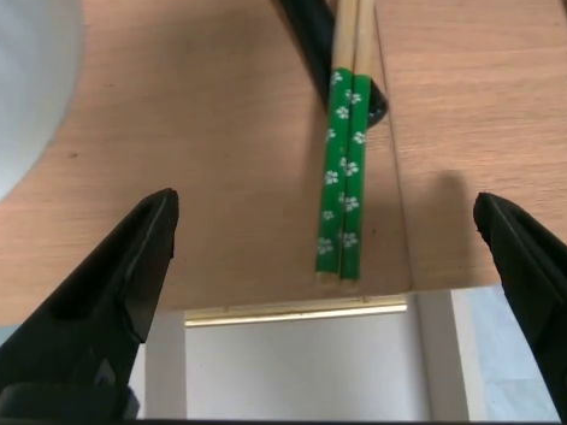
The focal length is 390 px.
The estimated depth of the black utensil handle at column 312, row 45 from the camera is 6 inches.
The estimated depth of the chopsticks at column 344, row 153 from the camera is 6 inches.
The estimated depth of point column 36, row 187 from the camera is 7 inches.
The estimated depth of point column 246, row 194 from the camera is 6 inches.
